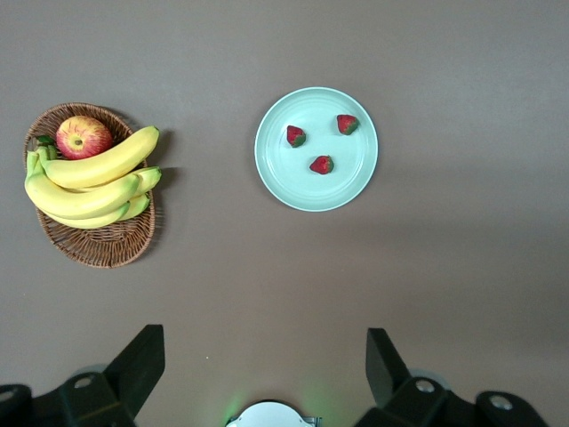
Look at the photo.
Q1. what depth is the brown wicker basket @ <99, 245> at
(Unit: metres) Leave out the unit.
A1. 0.621

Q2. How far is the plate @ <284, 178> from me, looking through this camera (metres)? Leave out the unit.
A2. 0.586

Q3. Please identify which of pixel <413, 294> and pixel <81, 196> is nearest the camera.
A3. pixel <81, 196>

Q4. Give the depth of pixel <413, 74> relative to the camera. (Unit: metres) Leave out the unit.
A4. 0.549

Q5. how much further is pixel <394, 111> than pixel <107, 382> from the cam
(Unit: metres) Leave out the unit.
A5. 0.459

